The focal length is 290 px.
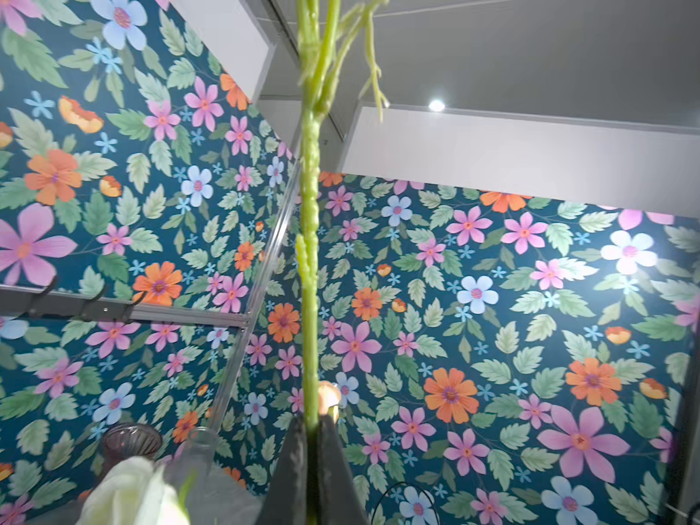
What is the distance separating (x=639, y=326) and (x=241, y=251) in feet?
3.12

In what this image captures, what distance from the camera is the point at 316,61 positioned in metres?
0.09

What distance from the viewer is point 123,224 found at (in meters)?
0.53

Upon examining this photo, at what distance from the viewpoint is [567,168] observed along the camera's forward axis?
861mm

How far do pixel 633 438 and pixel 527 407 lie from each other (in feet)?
0.56

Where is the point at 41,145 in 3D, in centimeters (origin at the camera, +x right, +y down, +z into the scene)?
(-47.4, -16.9, 39.5)

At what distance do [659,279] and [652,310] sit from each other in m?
0.06

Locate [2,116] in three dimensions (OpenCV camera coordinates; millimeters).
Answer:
(-482, -192, 350)

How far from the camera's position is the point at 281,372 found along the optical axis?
2.930 ft

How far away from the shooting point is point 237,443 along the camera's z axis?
886mm

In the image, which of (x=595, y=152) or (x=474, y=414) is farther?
(x=595, y=152)

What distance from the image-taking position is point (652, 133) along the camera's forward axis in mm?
831

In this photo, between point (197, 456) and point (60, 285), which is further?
point (197, 456)

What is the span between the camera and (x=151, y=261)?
60.3 centimetres

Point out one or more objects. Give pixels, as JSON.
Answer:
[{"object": "peony stem", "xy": [310, 295]}]

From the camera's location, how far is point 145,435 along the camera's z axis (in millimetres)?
507

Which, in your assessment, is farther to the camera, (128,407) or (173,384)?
(173,384)

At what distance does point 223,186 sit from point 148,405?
1.835 feet
